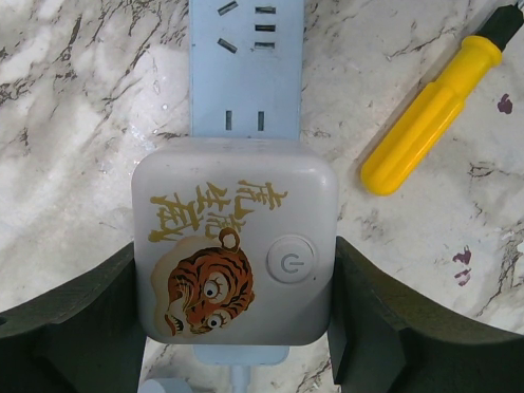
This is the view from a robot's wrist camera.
Query: How wide do my fingers need to spread to hold the yellow screwdriver handle near (431, 113)?
Result: 0.7 inches
Query: I'm curious how long the yellow screwdriver handle near (431, 113) is.
Result: 3.2 inches
